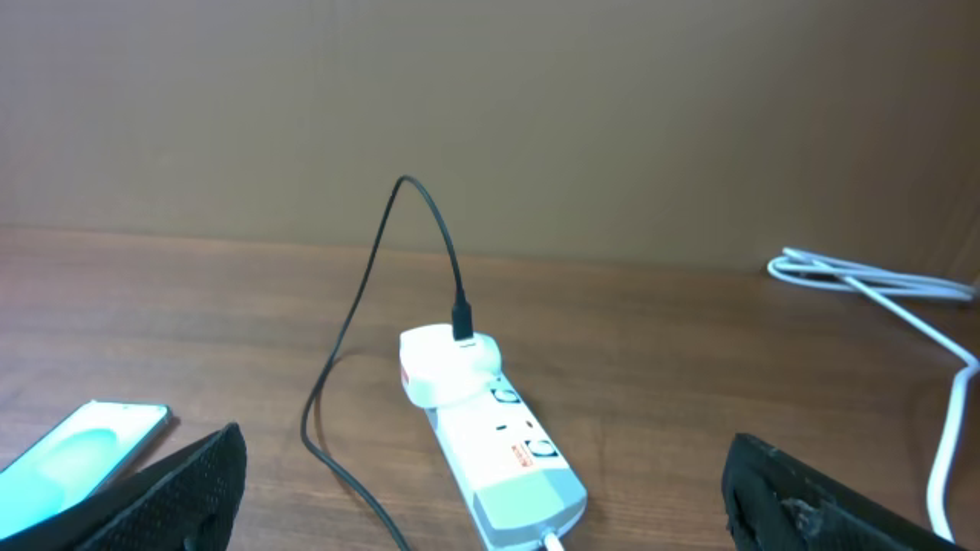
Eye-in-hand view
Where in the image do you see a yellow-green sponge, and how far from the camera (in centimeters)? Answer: Not in view.
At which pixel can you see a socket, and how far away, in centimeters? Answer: (498, 436), 32.0 cm
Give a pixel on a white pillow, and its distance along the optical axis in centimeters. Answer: Not visible.
